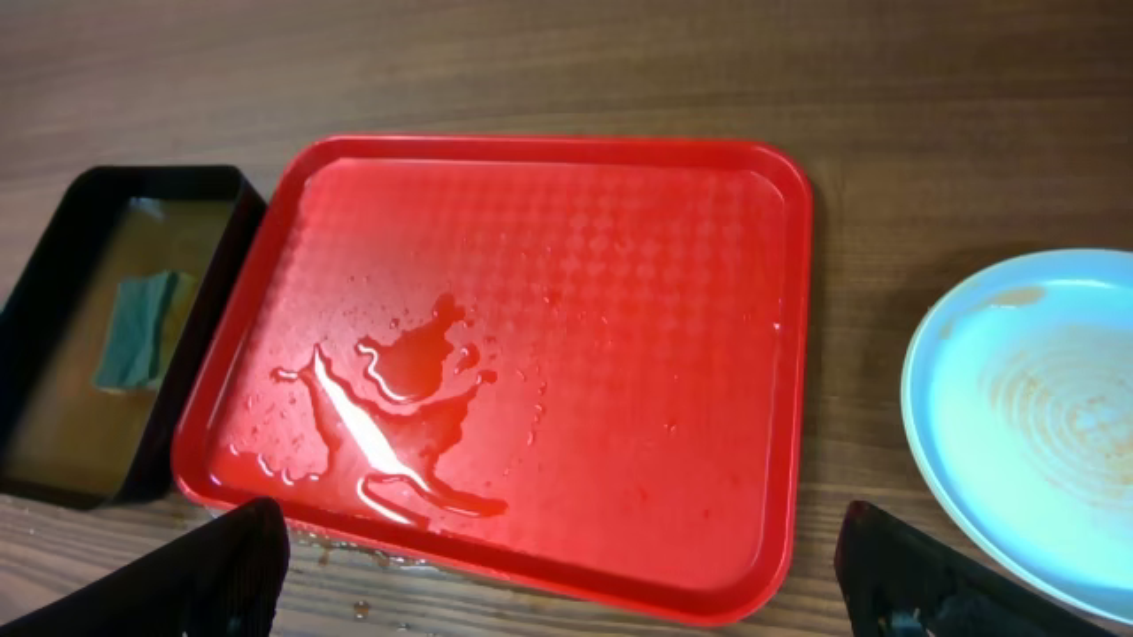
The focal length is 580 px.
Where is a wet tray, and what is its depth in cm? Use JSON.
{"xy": [498, 390], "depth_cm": 37.3}
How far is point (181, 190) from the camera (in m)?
0.493
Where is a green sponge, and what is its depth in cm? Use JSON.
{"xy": [154, 298], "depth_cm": 42.7}
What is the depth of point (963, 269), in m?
0.340
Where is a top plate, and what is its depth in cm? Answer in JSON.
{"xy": [1017, 383], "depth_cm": 30.8}
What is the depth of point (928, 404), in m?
0.309
